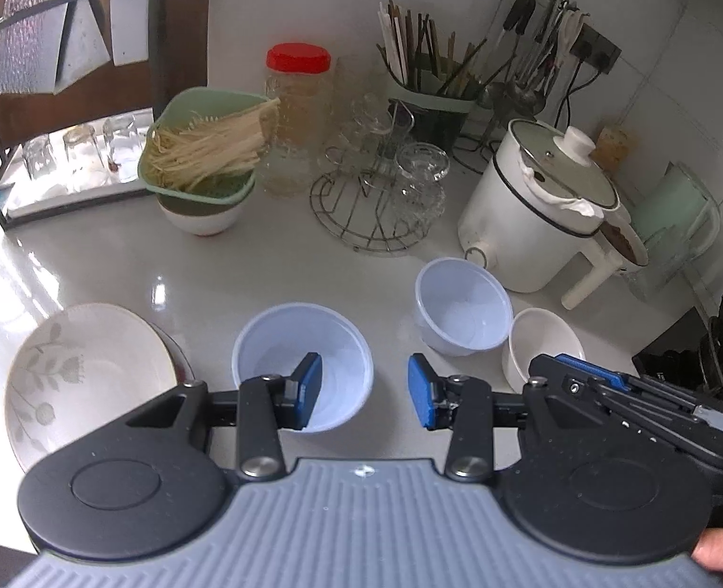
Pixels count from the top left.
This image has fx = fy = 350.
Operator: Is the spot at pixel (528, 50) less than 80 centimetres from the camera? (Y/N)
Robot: Y
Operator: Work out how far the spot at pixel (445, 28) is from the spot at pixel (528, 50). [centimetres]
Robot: 15.7 centimetres
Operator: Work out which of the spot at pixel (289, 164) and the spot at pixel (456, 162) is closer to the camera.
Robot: The spot at pixel (289, 164)
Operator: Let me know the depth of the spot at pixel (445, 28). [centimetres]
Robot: 47.2 centimetres
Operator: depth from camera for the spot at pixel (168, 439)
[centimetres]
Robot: 6.4 centimetres
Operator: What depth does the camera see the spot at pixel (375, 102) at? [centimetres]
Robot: 43.7 centimetres
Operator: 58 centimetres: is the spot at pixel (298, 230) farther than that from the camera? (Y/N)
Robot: N
